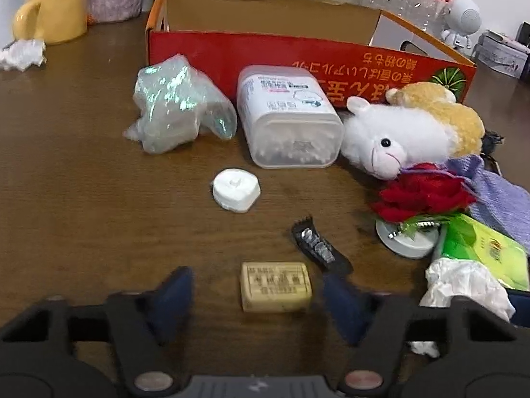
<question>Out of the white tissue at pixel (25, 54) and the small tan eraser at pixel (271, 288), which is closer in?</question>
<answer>The small tan eraser is nearer the lens.</answer>
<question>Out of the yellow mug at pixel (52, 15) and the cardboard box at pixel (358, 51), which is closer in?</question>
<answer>The cardboard box is nearer the lens.</answer>
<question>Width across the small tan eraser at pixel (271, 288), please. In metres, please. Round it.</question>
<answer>Around 0.03 metres across.</answer>
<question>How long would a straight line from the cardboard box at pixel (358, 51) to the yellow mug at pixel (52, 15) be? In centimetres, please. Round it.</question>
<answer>About 41 centimetres.</answer>
